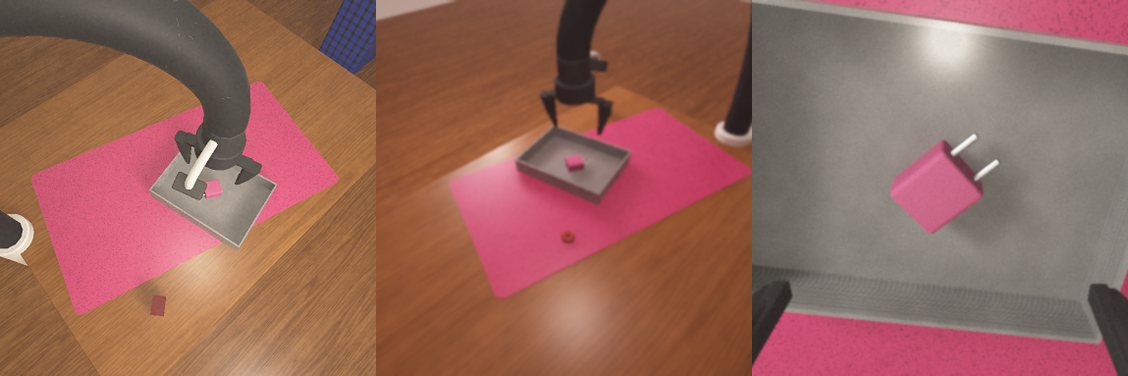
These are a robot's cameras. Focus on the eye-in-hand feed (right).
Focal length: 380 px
1. How far would my fingertips travel in a straight line to get to the tray? Use cm. Digits only.
11.5
2. If the gripper moves 4 cm in the direction it points, is it still short of the charger, or not? True or false?
True
